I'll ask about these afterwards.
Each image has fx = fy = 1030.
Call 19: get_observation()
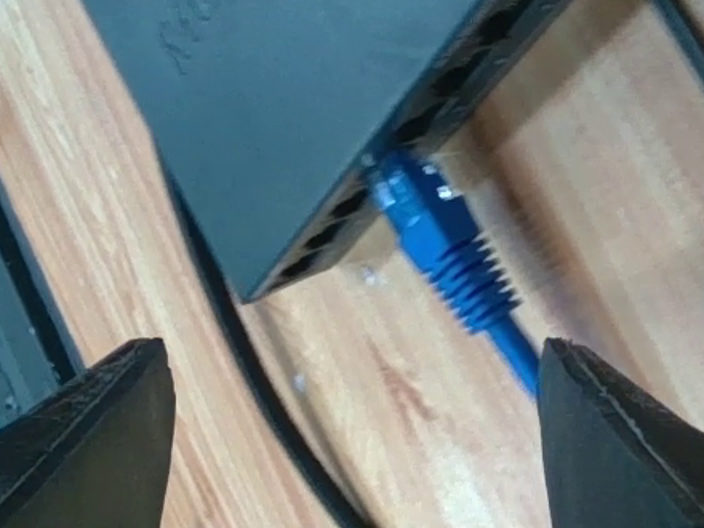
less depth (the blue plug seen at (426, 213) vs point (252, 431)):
the blue plug seen at (426, 213)
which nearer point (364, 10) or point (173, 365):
point (364, 10)
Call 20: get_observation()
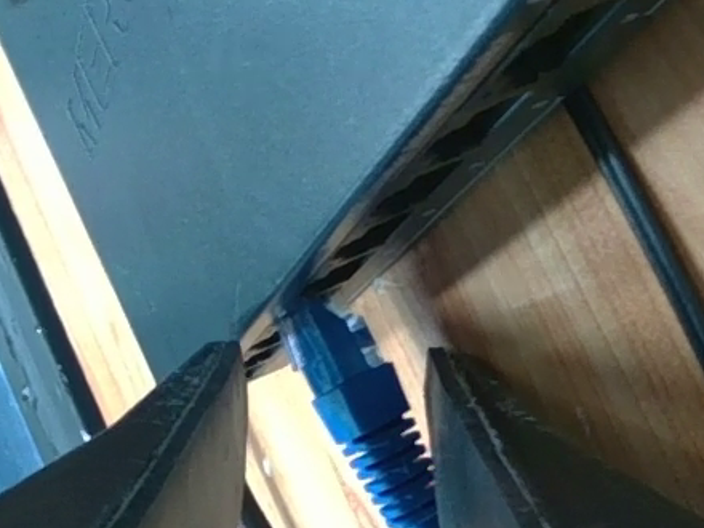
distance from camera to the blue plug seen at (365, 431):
140 millimeters
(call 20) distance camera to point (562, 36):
88 millimeters
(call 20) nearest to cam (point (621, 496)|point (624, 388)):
point (621, 496)
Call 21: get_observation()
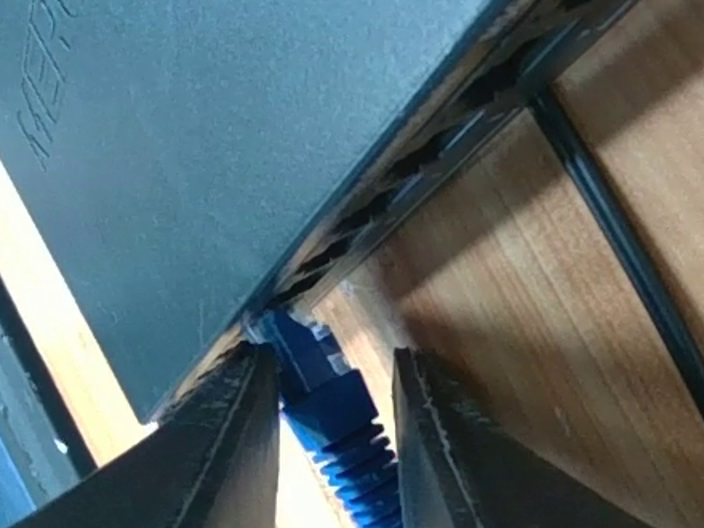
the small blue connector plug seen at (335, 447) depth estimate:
143 millimeters
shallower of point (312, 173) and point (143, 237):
point (312, 173)
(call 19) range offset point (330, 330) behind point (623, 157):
88 millimeters
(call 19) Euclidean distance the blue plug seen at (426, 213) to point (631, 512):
85 millimeters
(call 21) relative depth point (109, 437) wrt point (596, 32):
252 millimeters
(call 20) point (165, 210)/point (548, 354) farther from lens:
point (165, 210)
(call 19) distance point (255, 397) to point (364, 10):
139 millimeters
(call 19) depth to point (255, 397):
272 millimeters
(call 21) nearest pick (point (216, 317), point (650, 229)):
point (650, 229)
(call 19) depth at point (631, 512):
96 millimeters
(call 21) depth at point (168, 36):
110 millimeters
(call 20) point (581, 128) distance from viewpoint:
107 millimeters
